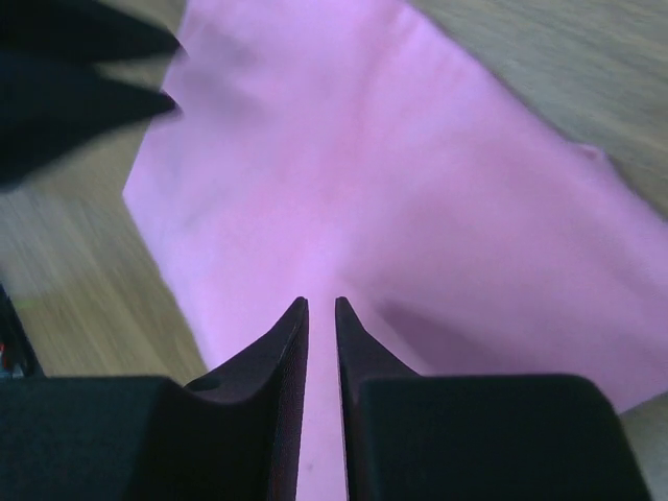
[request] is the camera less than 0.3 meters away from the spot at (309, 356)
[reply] yes
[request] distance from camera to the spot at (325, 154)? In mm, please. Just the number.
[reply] 199
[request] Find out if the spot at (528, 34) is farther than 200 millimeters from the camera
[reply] no
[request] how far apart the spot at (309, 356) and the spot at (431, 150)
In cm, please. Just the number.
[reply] 12.1
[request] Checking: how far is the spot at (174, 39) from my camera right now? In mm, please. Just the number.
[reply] 175
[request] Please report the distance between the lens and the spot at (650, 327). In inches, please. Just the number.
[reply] 5.1
